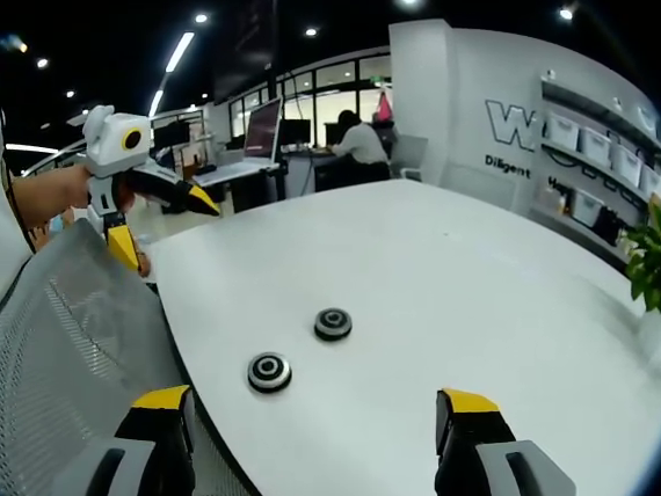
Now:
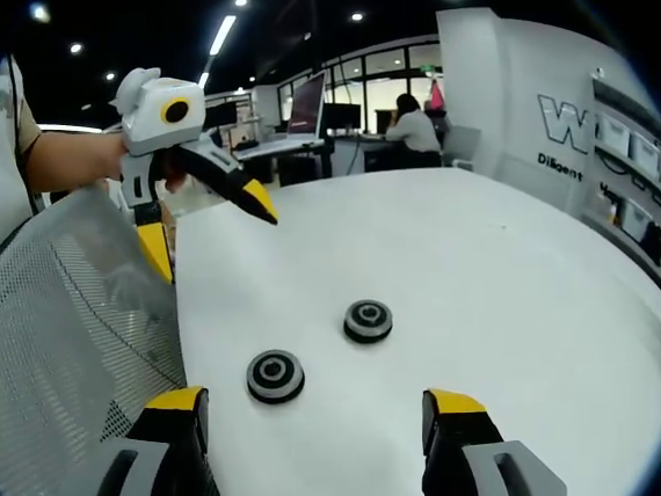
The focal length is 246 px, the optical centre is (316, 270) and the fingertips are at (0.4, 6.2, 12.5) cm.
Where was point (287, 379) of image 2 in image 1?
[279, 373]
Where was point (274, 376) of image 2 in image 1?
[269, 371]
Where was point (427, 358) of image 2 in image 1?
[393, 354]
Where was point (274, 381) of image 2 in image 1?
[269, 375]
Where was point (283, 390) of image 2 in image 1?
[277, 382]
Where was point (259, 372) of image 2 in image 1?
[257, 368]
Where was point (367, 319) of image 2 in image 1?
[332, 322]
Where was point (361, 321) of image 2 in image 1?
[327, 324]
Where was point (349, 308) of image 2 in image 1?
[317, 315]
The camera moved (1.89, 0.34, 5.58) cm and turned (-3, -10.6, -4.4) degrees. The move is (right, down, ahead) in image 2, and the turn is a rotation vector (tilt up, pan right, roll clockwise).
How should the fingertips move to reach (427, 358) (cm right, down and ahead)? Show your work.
In image 1: (393, 354)
Lens distortion: too large to triangulate
Depth: about 18.6 cm
Right of the camera: about 9.5 cm
Down from the camera: about 7.6 cm
From the fingertips = (right, down, depth) - fingertips = (9.5, 7.6, 18.6) - (0.4, 6.2, 12.5) = (9.1, 1.4, 6.1) cm
Between the fingers? no
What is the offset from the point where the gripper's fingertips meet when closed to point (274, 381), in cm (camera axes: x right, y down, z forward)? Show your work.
In image 1: (269, 375)
Lens distortion: small
With the camera's turn undone = (269, 375) rotated by (3, 10.6, 4.4) degrees = (308, 356)
Shift in x = 308 - 274 = 34 px
Pixels from centre = 308 - 316 = -8 px
Depth = (focal length * move right - pixels from centre * move ahead) / shift = (246 * 1.89 - (-8) * 5.58) / 34 = (464.94 - (-44.64)) / 34 = 509.58 / 34 = 15.0 cm
Right of the camera: about -2.8 cm
Down from the camera: about 7.4 cm
From the fingertips = (right, down, depth) - fingertips = (-2.8, 7.4, 15.0) - (0.4, 6.2, 12.5) = (-3.2, 1.2, 2.5) cm
Between the fingers? no
